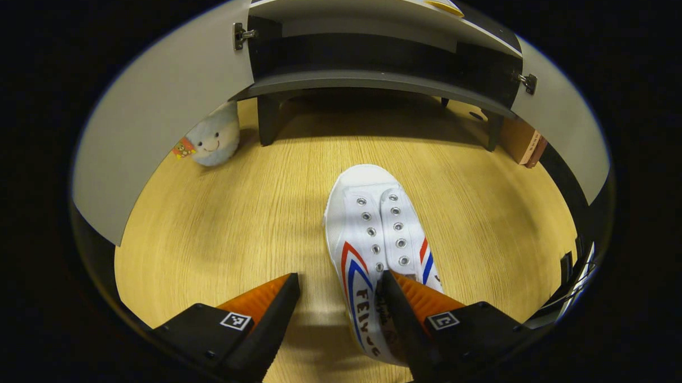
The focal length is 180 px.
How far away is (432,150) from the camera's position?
0.277m

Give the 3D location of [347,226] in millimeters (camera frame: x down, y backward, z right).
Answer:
(35, -155, 5)

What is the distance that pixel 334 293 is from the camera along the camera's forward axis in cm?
14.4

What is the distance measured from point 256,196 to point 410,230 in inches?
7.18

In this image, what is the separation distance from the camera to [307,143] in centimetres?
27.4

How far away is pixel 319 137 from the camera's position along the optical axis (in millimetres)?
285

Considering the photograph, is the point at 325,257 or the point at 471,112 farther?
the point at 471,112

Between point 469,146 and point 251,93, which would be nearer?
point 251,93

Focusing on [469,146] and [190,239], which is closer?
[190,239]

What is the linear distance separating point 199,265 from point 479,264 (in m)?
0.337

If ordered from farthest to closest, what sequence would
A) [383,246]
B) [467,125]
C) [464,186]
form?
[467,125], [464,186], [383,246]

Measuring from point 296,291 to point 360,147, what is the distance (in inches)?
9.20

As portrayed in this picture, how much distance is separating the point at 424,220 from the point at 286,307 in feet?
0.575

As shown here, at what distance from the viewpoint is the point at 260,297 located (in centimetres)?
9.5

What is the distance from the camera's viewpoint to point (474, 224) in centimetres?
18.9

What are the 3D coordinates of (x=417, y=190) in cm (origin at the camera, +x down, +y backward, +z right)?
(-0.2, -22.1, 9.9)

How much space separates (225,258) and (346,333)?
0.155 meters

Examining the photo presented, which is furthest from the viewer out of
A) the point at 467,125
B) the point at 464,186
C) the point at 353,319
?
the point at 467,125

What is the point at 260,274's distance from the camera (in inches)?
5.96

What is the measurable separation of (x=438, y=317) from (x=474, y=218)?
190mm

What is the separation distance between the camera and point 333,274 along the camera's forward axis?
0.156 meters

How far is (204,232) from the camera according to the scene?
17.6cm

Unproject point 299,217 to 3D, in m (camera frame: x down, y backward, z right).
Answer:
(0.033, -0.193, -0.046)
